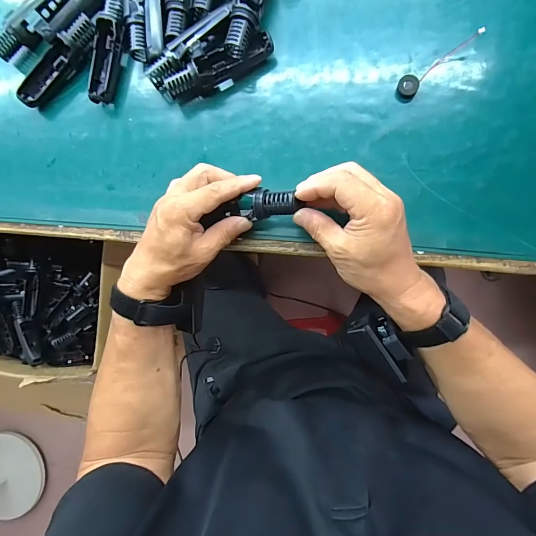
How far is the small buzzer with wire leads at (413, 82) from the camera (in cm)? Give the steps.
Endpoints: (400, 102), (482, 26)
Real size ~ 11.4 cm
Size in pixels = sqrt((482 - 400)**2 + (102 - 26)**2) = 112 px
Focal length ~ 340 px
Depth = focal length * real size / size in pixels = 340 * 11.4 / 112 = 34.6 cm
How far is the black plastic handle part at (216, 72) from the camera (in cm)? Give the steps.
Endpoints: (160, 92), (274, 47)
Real size ~ 13.3 cm
Size in pixels = sqrt((274 - 160)**2 + (92 - 47)**2) = 123 px
Depth = focal length * real size / size in pixels = 340 * 13.3 / 123 = 36.8 cm
